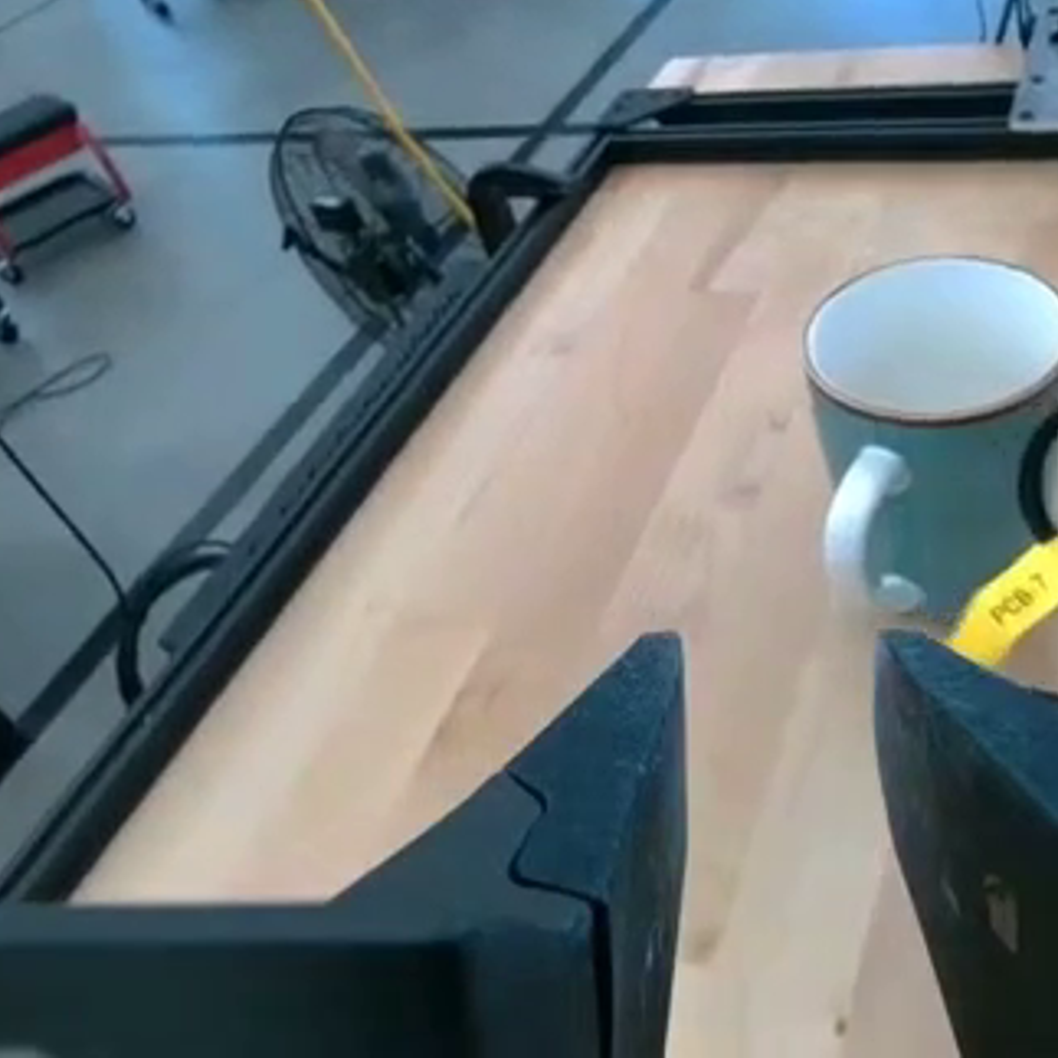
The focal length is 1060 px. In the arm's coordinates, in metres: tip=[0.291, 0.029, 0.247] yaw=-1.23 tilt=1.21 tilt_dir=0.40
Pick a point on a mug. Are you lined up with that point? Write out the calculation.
Mug: at (944, 335)
Where the gripper would land, going straight down: below the image
Error right in the image ≈ 0.064 m
Error up in the image ≈ 0.241 m
Image right, in the arm's axes = (cos(yaw), sin(yaw)) = (cos(-1.23), sin(-1.23)) = (0.334, -0.942)
Image up, in the arm's axes = (-sin(yaw), cos(yaw)) = (0.942, 0.334)
Move = error right × image right + error up × image up = 0.064 × (0.334, -0.942) + 0.241 × (0.942, 0.334) = (0.248, 0.020) m
Target = tip + move = (0.291, 0.029) + (0.248, 0.020) = (0.539, 0.049) m
Length of the move = √(0.248² + 0.020²) = 0.249 m
Lined up (within 0.02 m)? 0.249 ≥ 0.02, so no
